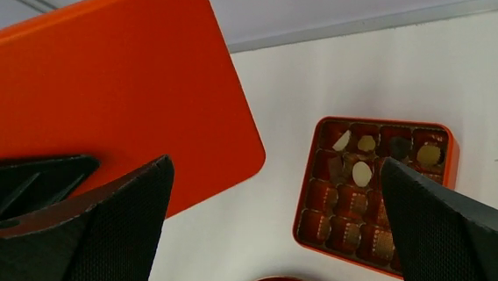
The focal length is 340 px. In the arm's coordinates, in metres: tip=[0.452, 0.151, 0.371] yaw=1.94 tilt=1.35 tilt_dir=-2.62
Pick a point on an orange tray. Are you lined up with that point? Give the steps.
Orange tray: pixel (342, 222)
Spot straight below the gripper: (438, 240)
Gap right in the picture ≈ -0.112 m
Gap up in the picture ≈ 0.027 m
Picture right, in the arm's axes = (cos(yaw), sin(yaw)) = (cos(1.94), sin(1.94)) = (-0.361, 0.933)
Picture up, in the arm's axes = (-sin(yaw), cos(yaw)) = (-0.933, -0.361)
Move = gap right * picture right + gap up * picture up = -0.112 * (-0.361, 0.933) + 0.027 * (-0.933, -0.361) = (0.015, -0.114) m
Target = tip + move = (0.452, 0.151) + (0.015, -0.114) = (0.467, 0.037) m
Distance to move = sqrt(0.015^2 + (-0.114)^2) = 0.115 m
Lined up (within 0.02 m)? 0.115 >= 0.02, so no
